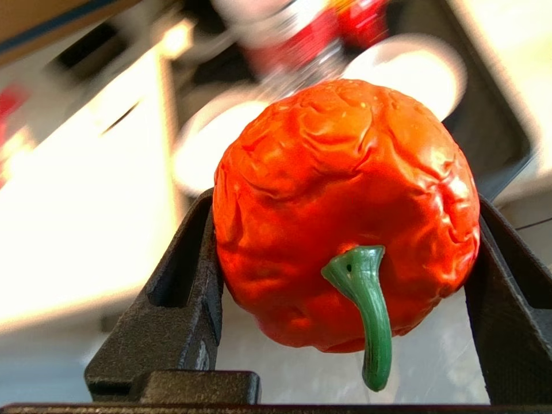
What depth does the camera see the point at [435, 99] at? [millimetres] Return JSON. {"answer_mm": 312}
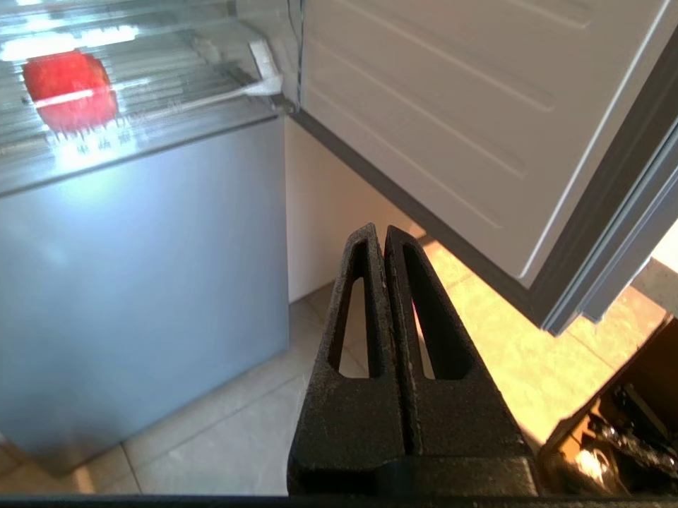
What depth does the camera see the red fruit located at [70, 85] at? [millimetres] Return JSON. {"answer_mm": 437}
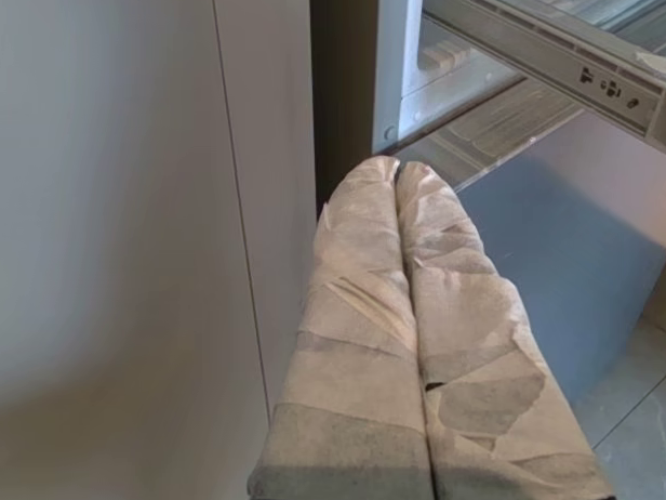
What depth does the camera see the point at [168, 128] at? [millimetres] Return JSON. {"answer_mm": 409}
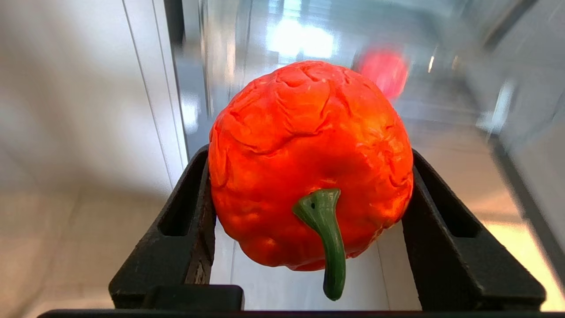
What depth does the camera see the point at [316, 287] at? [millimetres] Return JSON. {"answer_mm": 1090}
